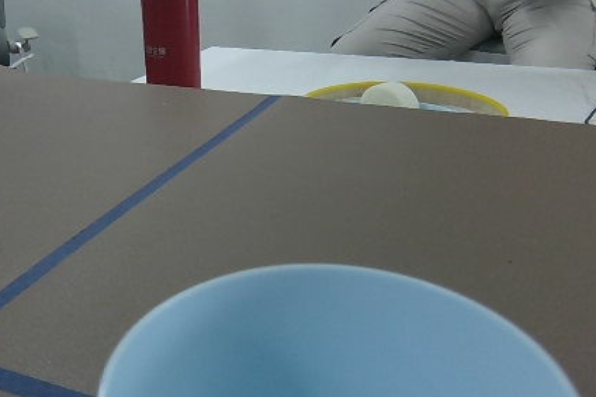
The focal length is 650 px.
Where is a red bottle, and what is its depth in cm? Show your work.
Location: (167, 11)
Edge pixels: (141, 17), (199, 14)
Size in the image = sqrt((199 - 141)^2 + (17 - 14)^2) = 58 px
Actual size: about 6.4 cm
Distance = focal length * actual size / size in the image = 650 * 6.4 / 58 = 71.7 cm
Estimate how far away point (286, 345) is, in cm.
14.1
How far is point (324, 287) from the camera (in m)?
0.138
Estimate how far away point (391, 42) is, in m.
1.378
